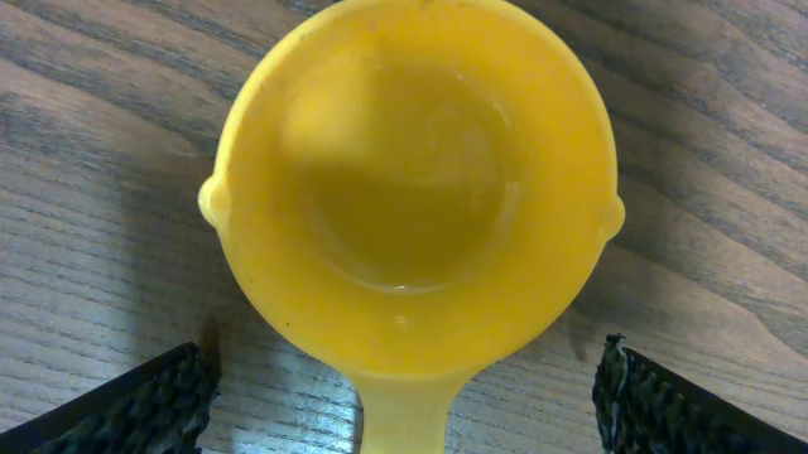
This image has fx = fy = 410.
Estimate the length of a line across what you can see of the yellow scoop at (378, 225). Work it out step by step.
Real size ~ 7.1 cm
Edges: (284, 337), (546, 28)
Apparent size = sqrt((546 - 284)**2 + (337 - 28)**2) = 405 px
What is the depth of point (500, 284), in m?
0.09
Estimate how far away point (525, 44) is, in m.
0.07
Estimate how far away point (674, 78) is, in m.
0.10
